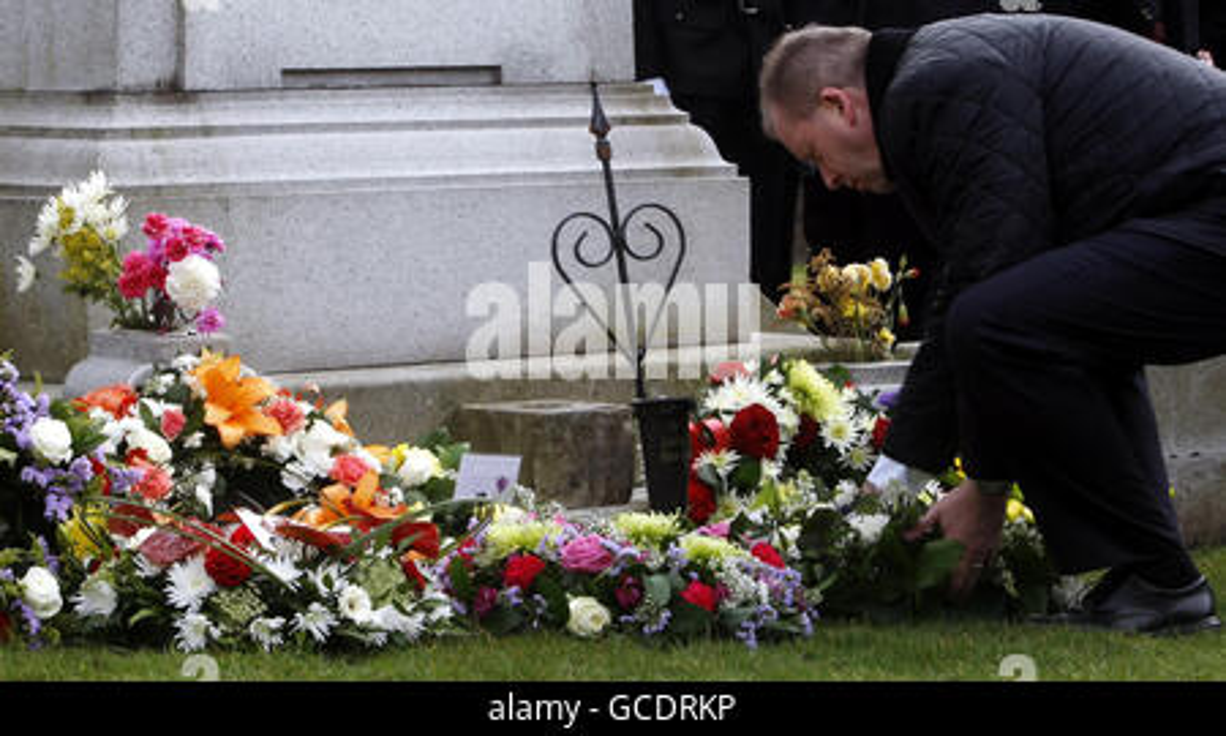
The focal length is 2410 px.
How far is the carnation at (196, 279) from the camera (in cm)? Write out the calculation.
Edge pixels: (193, 253), (193, 312)
Physical size ≈ 14.6 cm
Apparent size = 312 − 253 = 59 px
Distance = focal length × physical size ÷ apparent size = 2410 × 14.6 ÷ 59 = 596.4 cm
